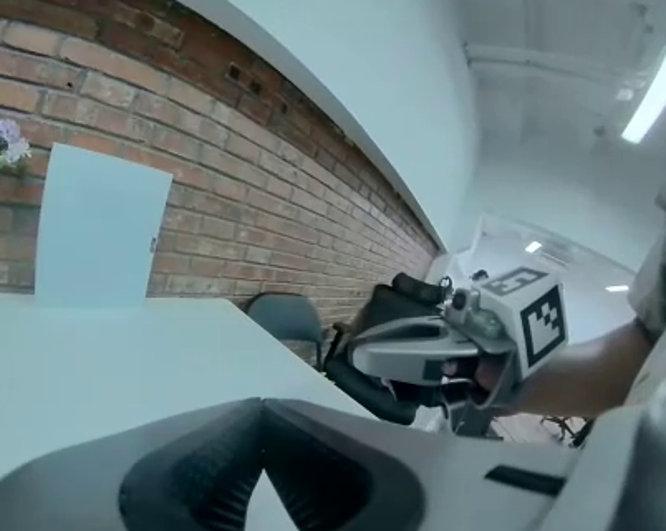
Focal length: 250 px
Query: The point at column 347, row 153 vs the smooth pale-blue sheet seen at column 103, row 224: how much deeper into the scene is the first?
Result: 693 millimeters
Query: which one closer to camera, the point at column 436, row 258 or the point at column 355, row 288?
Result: the point at column 355, row 288
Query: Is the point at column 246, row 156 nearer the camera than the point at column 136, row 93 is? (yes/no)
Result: no
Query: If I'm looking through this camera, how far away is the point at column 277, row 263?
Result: 920 millimeters
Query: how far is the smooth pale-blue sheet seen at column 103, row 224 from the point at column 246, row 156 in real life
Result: 428 millimeters
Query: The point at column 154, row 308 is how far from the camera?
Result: 504 millimeters
